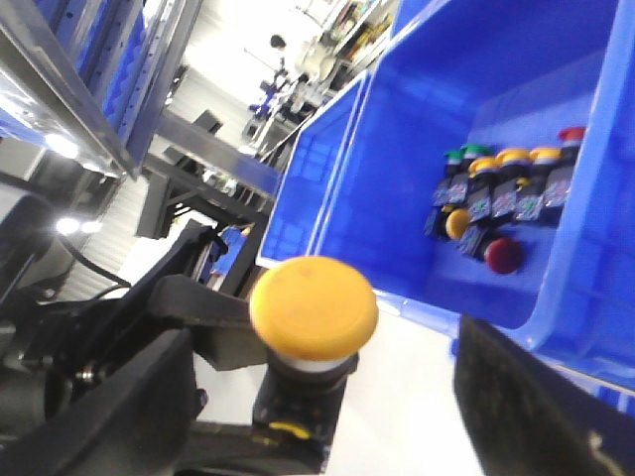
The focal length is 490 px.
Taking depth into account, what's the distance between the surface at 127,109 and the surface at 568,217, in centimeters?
Approx. 91.6 cm.

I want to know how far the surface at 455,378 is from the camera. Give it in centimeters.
Approx. 11.6 cm.

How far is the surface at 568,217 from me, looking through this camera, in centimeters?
Approx. 24.2 cm.

